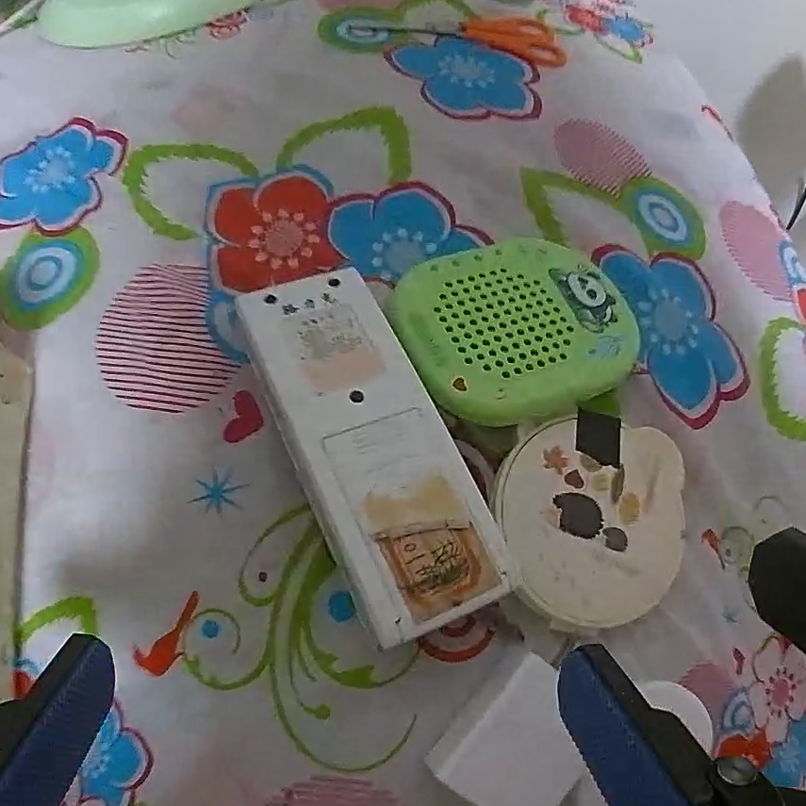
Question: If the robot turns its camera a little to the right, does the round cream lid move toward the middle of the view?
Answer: yes

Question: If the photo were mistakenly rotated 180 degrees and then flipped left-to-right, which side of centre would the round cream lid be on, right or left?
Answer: right

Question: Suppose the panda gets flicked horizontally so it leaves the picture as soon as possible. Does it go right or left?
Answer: right

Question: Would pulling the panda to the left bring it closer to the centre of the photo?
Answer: yes

